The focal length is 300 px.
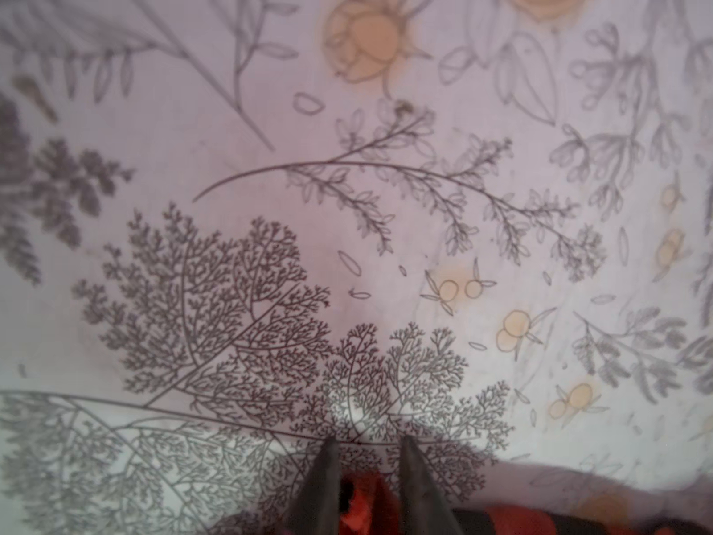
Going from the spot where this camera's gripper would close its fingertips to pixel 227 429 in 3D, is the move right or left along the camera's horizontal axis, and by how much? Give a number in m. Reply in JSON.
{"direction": "left", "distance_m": 0.043}

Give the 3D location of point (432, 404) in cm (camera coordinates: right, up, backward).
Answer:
(2.7, -4.5, -10.2)

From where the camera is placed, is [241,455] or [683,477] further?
[683,477]

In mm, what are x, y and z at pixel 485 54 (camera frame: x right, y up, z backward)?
(35, 54, -81)

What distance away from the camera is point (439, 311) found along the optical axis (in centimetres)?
9.5

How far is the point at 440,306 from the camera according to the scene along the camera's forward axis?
3.73 inches

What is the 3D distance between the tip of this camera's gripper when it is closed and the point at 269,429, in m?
0.032

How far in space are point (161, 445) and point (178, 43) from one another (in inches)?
3.79

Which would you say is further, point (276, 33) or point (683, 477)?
point (683, 477)

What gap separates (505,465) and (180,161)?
5.81 inches

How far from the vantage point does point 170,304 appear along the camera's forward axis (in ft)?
0.262

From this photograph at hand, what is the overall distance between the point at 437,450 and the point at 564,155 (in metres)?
0.104

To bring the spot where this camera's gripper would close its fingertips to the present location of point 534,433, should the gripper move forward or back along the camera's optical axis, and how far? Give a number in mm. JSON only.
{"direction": "forward", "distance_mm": 23}

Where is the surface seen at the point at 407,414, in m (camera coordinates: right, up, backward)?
(0.018, -0.048, -0.101)

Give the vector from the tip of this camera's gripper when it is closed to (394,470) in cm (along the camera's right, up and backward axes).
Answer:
(1.0, -1.4, -1.3)

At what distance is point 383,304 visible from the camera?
9.1cm

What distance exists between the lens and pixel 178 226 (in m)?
0.077

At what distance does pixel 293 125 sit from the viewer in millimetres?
77

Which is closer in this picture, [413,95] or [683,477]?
[413,95]

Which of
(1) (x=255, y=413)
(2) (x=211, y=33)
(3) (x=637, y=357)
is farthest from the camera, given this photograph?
(3) (x=637, y=357)

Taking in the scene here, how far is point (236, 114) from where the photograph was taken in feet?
0.243

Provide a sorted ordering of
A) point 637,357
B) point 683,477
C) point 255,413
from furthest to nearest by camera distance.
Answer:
point 683,477 → point 637,357 → point 255,413

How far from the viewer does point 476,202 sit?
0.295 feet

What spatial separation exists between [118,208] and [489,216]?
0.099 m

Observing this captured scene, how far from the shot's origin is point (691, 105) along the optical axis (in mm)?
97

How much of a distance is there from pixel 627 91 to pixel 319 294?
4.45 inches
